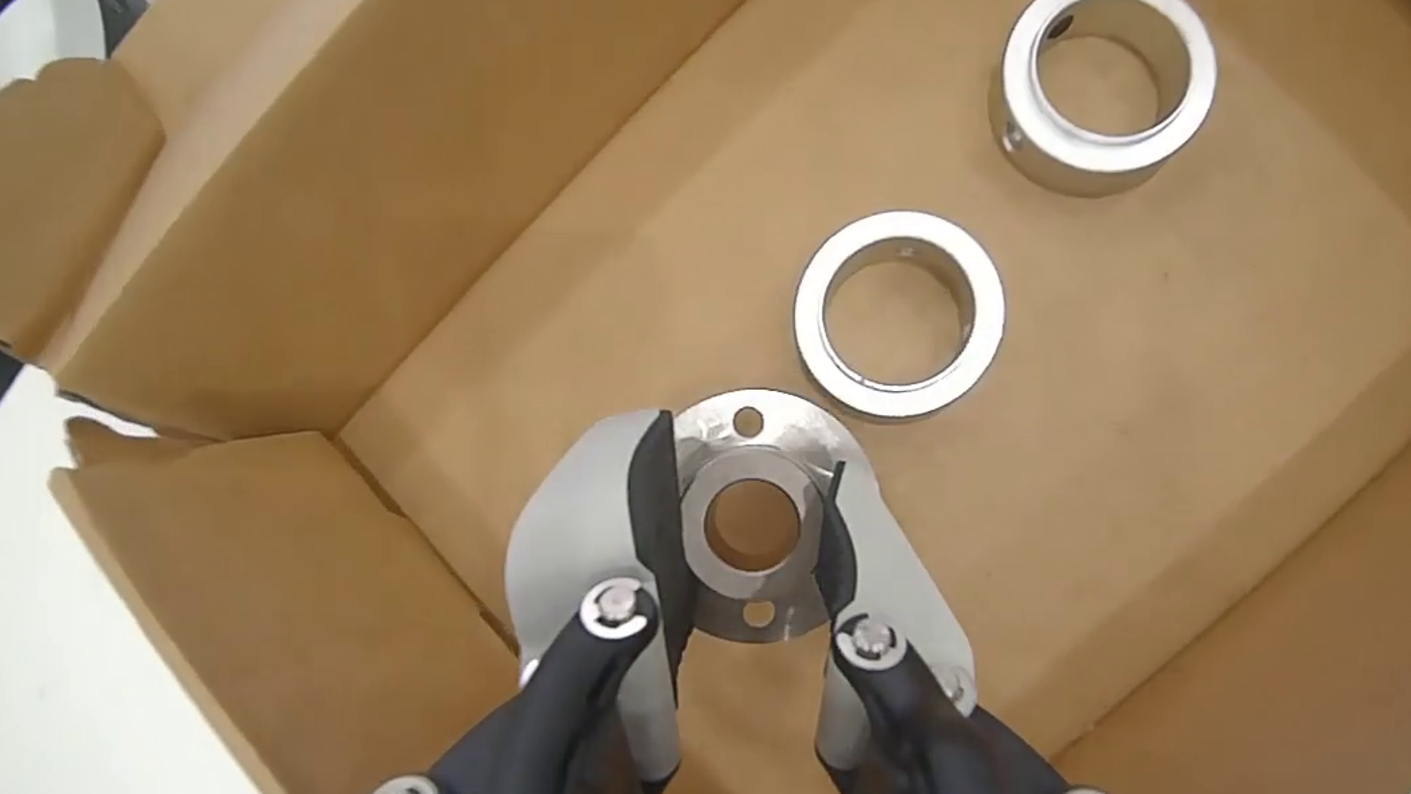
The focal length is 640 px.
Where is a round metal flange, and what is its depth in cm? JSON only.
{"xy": [1123, 8], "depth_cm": 14.6}
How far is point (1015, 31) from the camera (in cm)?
14.7
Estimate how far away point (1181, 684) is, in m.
0.145
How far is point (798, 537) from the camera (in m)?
0.129
